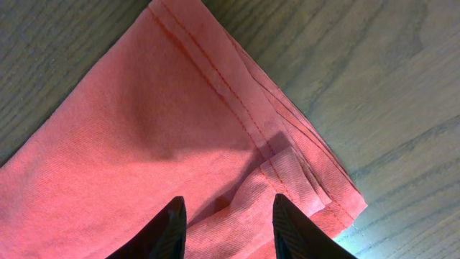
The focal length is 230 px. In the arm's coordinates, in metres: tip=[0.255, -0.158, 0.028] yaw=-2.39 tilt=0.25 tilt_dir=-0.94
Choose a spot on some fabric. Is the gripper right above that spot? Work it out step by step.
Fabric: at (176, 124)
Going straight down, the gripper lands at: (225, 179)
Offset right in the image ≈ -0.027 m
Offset up in the image ≈ 0.032 m
Image right, in the arm's axes = (cos(yaw), sin(yaw)) = (cos(-2.39), sin(-2.39)) = (-0.731, -0.683)
Image up, in the arm's axes = (-sin(yaw), cos(yaw)) = (0.683, -0.731)
Move = offset right * image right + offset up * image up = -0.027 * (-0.731, -0.683) + 0.032 * (0.683, -0.731) = (0.042, -0.005) m
New position = tip + move = (0.255, -0.158) + (0.042, -0.005) = (0.297, -0.163) m
Distance to move = sqrt(0.042^2 + (-0.005)^2) = 0.042 m
Lined up (within 0.02 m)? 0.042 >= 0.02, so no
